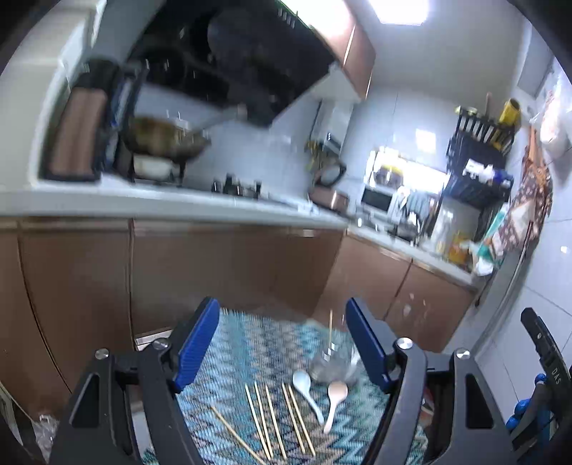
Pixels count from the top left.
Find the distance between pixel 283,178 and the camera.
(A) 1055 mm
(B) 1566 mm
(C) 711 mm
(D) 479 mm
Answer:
(B)
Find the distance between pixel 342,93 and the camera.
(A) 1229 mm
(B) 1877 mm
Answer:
(A)
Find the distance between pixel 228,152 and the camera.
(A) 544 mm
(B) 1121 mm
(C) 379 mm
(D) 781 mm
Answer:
(B)
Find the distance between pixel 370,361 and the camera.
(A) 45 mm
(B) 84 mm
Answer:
(B)
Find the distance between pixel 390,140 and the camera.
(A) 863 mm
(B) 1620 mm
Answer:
(B)
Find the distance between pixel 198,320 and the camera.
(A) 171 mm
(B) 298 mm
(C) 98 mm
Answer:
(C)
